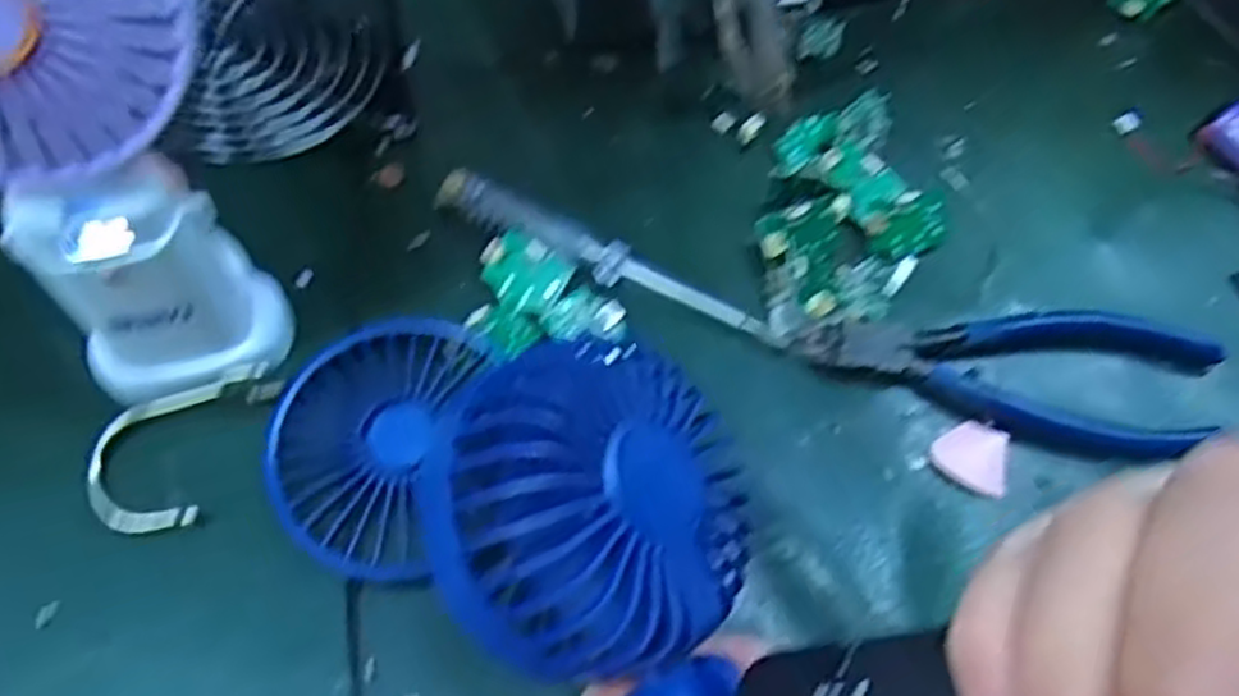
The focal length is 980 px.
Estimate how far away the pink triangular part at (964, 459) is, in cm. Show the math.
Edges: (927, 456), (1007, 456)
Actual size across the line of sight ≈ 2.8 cm
Size in the image = 1007 - 927 = 80 px
Depth = focal length · actual size / size in the image = 980 · 2.8 / 80 = 34.3 cm
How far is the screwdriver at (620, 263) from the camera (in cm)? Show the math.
Edges: (441, 183), (785, 346)
Actual size across the line of sight ≈ 14.0 cm
Size in the image = √((785 - 441)² + (346 - 183)²) = 381 px
Depth = focal length · actual size / size in the image = 980 · 14.0 / 381 = 36.0 cm
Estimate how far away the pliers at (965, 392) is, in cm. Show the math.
Edges: (800, 329), (1198, 373)
Actual size across the line of sight ≈ 14.3 cm
Size in the image = √((1198 - 800)² + (373 - 329)²) = 400 px
Depth = focal length · actual size / size in the image = 980 · 14.3 / 400 = 35.0 cm
